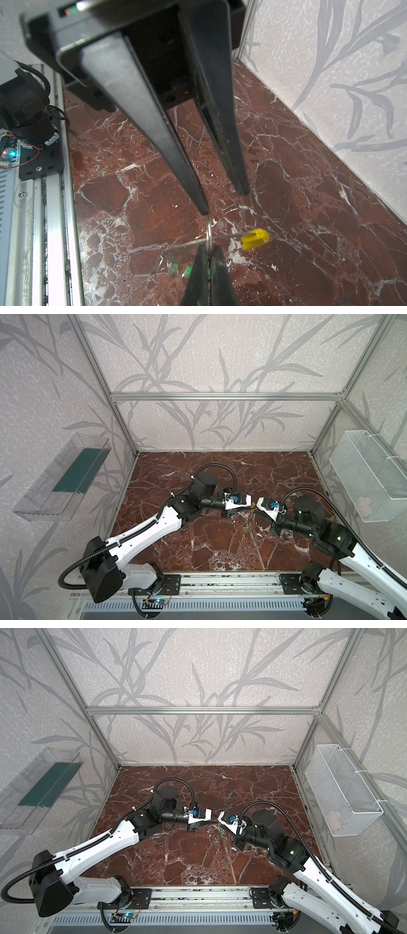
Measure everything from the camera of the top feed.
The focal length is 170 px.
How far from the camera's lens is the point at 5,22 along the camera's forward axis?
476 mm

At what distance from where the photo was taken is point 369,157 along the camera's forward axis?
1.660ft

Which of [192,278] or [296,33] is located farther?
[296,33]

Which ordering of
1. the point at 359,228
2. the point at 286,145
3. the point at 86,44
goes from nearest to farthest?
the point at 86,44, the point at 359,228, the point at 286,145

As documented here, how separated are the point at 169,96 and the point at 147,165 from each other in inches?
12.63

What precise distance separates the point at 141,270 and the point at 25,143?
35.0 cm

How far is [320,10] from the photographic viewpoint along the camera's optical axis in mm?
525

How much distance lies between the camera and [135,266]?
30.0cm

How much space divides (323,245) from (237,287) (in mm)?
220

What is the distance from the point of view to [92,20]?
0.069 m

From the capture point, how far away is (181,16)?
0.070m

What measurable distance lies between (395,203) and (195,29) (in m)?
0.708

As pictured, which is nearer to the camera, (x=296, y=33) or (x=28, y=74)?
(x=28, y=74)

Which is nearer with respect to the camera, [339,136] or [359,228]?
[359,228]

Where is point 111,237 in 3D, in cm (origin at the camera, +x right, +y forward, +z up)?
(-16.9, 32.0, -14.5)

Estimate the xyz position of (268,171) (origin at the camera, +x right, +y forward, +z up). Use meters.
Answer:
(0.178, 0.466, -0.048)

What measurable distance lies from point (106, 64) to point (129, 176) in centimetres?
36.0

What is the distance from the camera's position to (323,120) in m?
0.592

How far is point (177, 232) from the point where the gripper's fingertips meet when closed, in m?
0.271

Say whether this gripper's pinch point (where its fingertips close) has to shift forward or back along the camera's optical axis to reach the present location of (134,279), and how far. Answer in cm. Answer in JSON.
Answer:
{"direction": "forward", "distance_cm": 19.5}

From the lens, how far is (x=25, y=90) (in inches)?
12.12

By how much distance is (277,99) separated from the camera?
679 millimetres

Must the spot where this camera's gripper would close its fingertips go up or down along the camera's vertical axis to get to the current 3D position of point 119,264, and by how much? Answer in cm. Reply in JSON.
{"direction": "down", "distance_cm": 12.8}

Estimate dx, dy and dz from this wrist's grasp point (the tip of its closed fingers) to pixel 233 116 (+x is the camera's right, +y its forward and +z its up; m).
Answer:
(0.012, -0.020, 0.066)

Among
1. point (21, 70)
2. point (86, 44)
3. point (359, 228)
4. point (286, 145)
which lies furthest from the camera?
point (286, 145)

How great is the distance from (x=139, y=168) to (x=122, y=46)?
0.370m

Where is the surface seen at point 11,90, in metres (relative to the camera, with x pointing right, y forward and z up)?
(-0.318, 0.292, 0.098)
